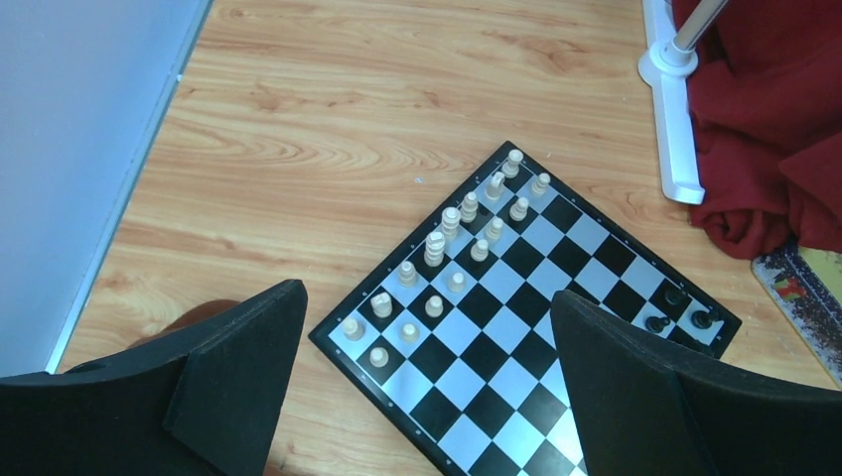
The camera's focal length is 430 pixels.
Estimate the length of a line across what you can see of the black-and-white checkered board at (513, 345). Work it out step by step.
True span: about 27.7 cm
Opposite edges: (414, 443), (627, 234)
Span in pixels = sqrt((627 - 414)^2 + (443 - 234)^2) = 298 px
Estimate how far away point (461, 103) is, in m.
0.484
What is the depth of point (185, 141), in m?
0.454
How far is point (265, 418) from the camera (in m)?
0.116
